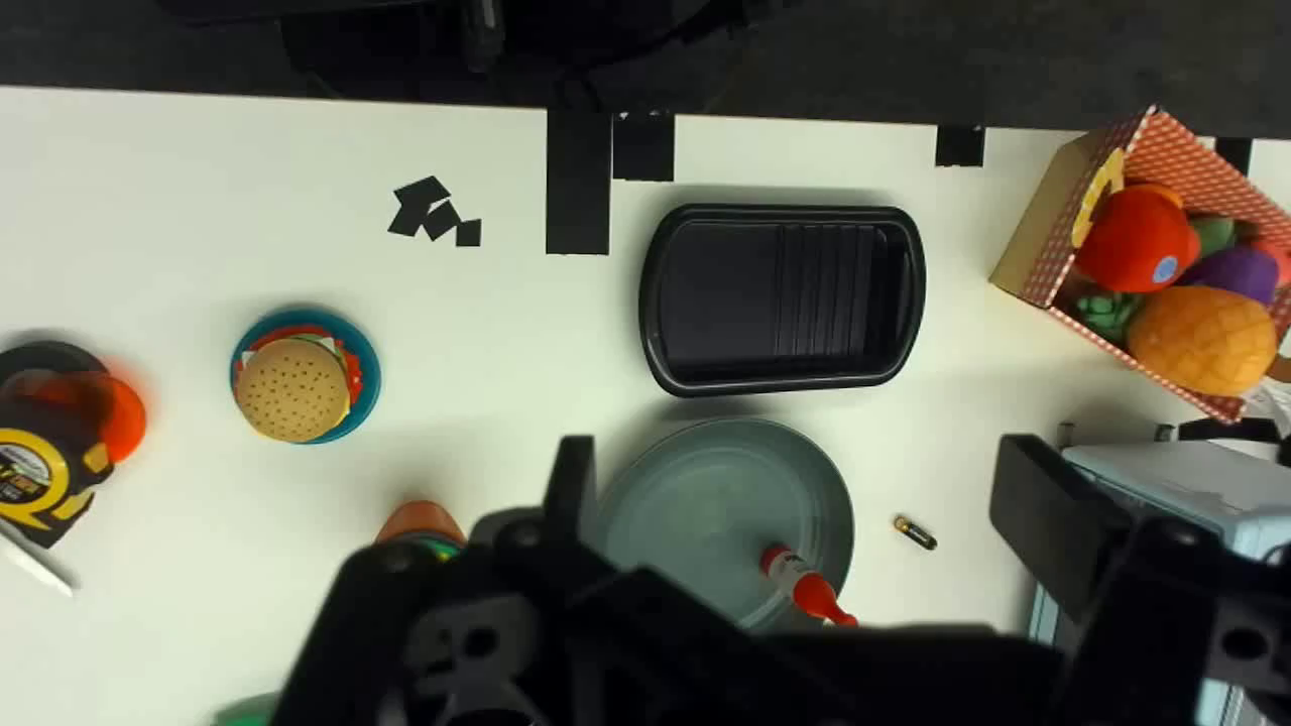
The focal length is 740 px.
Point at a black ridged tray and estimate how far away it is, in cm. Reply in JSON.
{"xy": [783, 297], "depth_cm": 62.0}
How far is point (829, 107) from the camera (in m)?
1.42
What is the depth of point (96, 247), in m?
0.49
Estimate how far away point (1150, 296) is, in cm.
66.9
